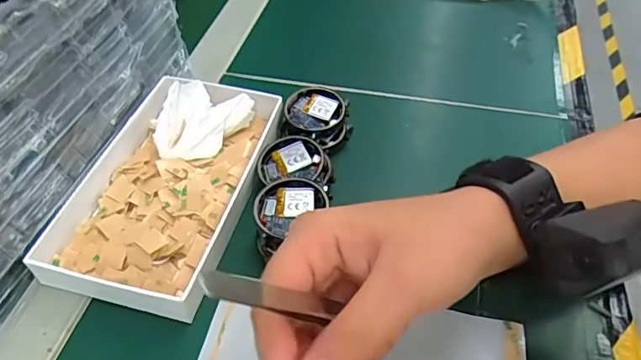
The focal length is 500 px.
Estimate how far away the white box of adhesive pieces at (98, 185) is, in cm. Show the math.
Opposite edges: (205, 82), (105, 301)
Real size ≈ 16.1 cm
Apparent size = sqrt((205 - 105)^2 + (301 - 82)^2) = 241 px
Distance from the camera = focal length * real size / apparent size = 500 * 16.1 / 241 = 33.4 cm
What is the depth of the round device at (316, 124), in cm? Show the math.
Opposite edges: (284, 103), (352, 132)
Real size ≈ 5.6 cm
Apparent size = sqrt((352 - 284)^2 + (132 - 103)^2) = 74 px
Distance from the camera = focal length * real size / apparent size = 500 * 5.6 / 74 = 37.8 cm
